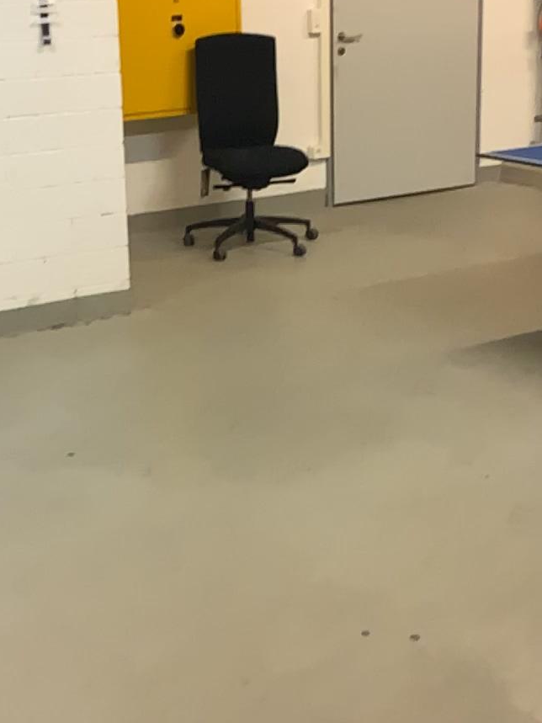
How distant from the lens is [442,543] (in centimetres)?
354

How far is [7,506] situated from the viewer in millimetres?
3831

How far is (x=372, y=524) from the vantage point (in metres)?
3.66

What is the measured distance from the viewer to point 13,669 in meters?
2.98

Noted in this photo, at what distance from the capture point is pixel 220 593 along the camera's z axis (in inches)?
130

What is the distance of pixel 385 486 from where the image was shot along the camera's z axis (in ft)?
12.8

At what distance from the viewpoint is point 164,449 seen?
13.9ft
